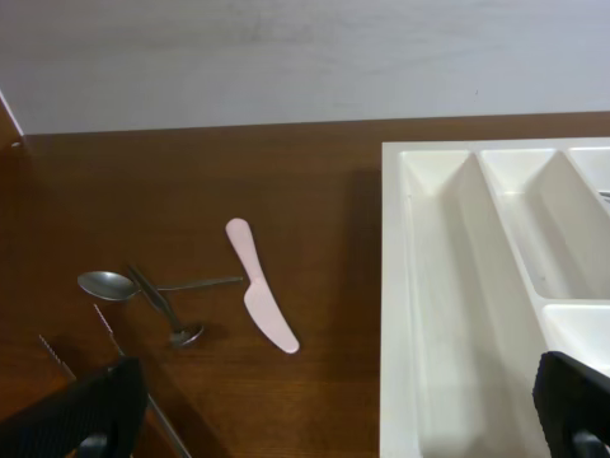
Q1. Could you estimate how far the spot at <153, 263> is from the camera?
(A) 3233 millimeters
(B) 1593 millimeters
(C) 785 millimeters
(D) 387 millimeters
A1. D

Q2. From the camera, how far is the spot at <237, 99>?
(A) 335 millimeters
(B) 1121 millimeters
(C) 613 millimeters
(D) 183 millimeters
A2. C

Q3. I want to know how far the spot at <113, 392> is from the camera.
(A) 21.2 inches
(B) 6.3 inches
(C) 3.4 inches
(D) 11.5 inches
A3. C

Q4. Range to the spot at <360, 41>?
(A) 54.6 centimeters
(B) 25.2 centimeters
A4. A

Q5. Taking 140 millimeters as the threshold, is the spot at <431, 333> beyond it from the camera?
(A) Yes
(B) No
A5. A

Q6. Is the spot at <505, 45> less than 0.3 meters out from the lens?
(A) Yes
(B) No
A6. B

